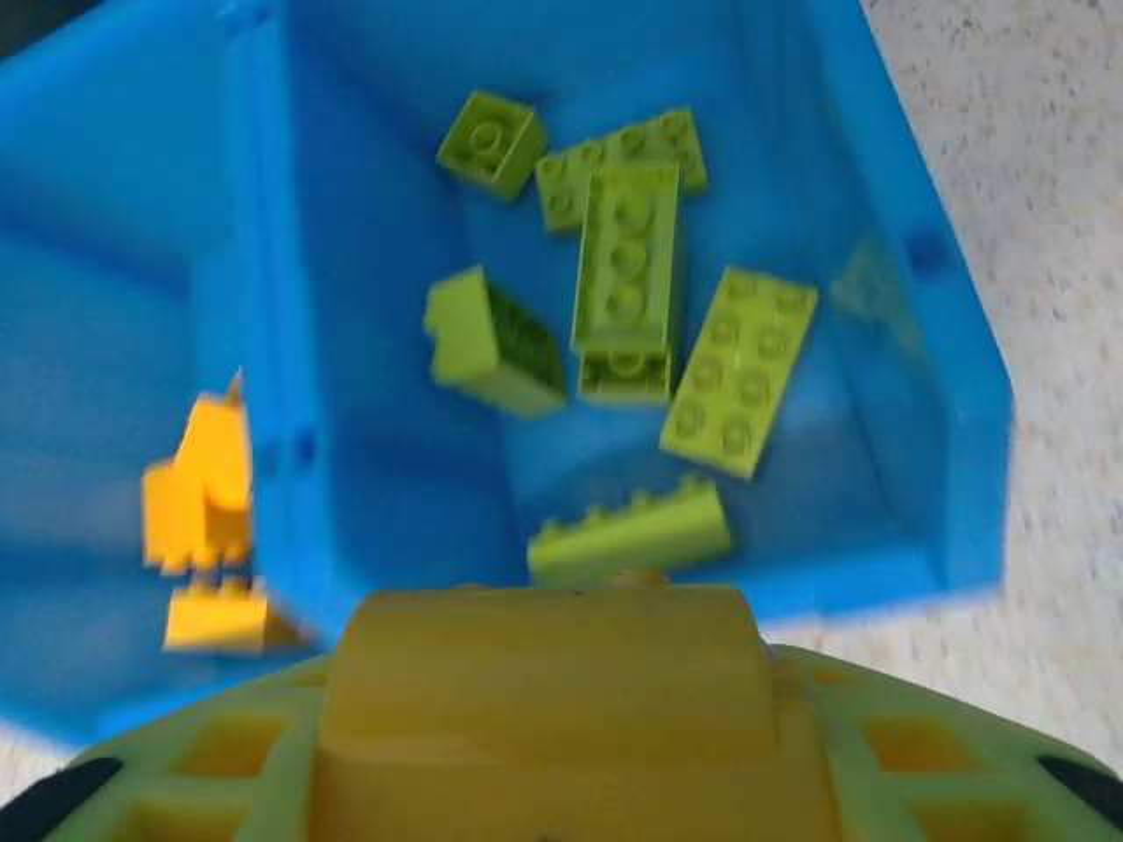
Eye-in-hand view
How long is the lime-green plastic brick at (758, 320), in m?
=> Roughly 0.065 meters at its longest.
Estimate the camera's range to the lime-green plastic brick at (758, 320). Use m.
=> I'd estimate 0.224 meters.
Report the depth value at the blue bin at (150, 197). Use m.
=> Approximately 0.298 meters.
